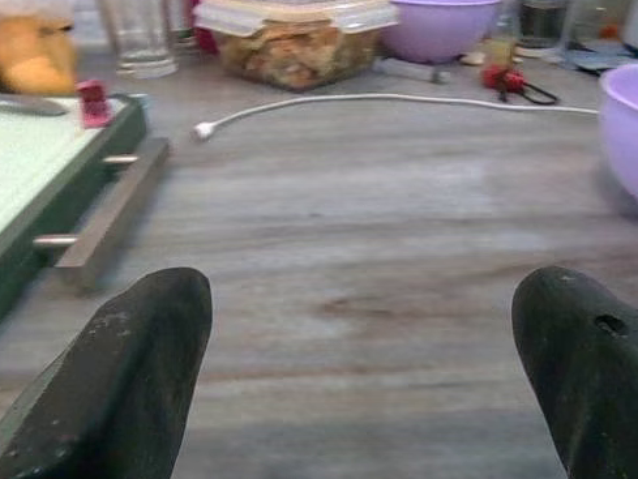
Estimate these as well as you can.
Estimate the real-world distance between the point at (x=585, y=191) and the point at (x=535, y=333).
Close to 231 mm.
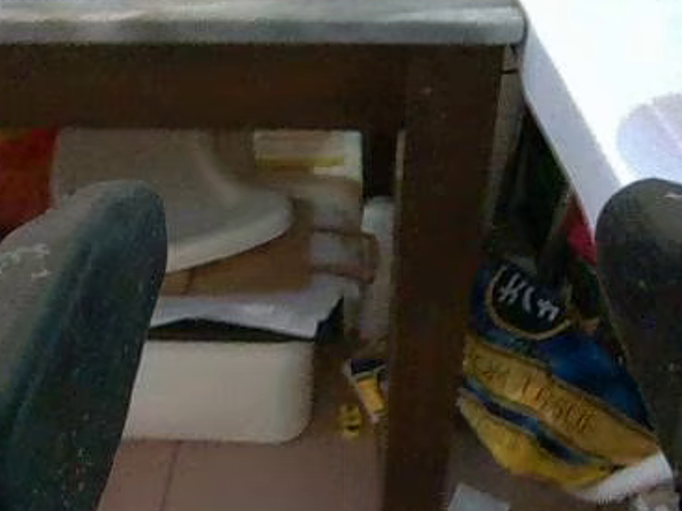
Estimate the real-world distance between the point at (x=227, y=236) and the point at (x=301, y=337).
Close to 150 mm.
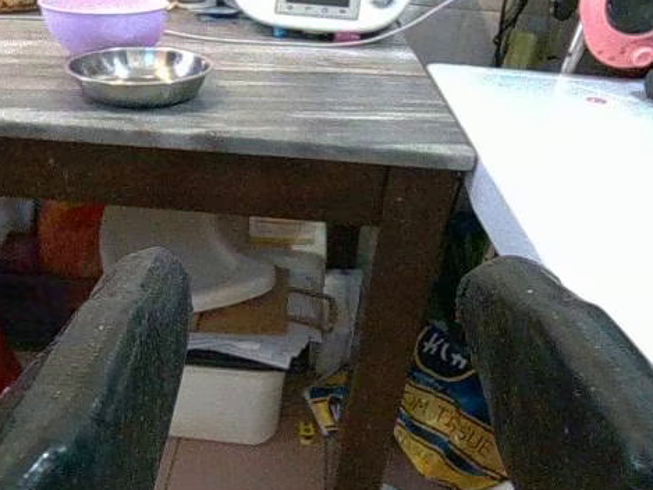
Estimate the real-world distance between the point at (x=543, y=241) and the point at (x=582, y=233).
Close to 32 mm.
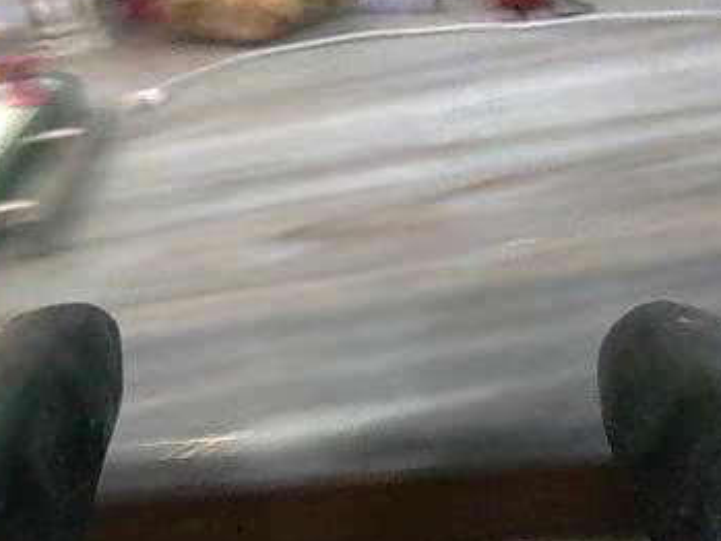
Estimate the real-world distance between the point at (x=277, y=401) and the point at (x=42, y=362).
Close to 151 mm.
